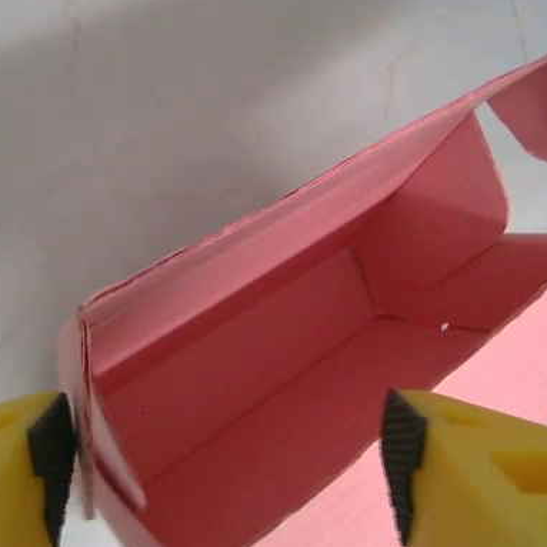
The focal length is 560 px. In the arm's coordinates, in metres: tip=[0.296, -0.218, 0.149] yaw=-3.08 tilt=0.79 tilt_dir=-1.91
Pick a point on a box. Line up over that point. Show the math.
Box: at (333, 340)
Where the gripper would land: (105, 388)
Offset right in the picture ≈ 0.100 m
Offset up in the picture ≈ 0.017 m
Picture right, in the arm's axes = (cos(yaw), sin(yaw)) = (cos(-3.08), sin(-3.08)) = (-0.998, -0.062)
Picture up, in the arm's axes = (-sin(yaw), cos(yaw)) = (0.062, -0.998)
Move = offset right * picture right + offset up * picture up = 0.100 * (-0.998, -0.062) + 0.017 * (0.062, -0.998) = (-0.099, -0.023) m
Target = tip + move = (0.296, -0.218) + (-0.099, -0.023) = (0.197, -0.241) m
Length of the move = sqrt((-0.099)^2 + (-0.023)^2) = 0.102 m
Lined up before moving (within 0.02 m)? 0.102 >= 0.02, so no
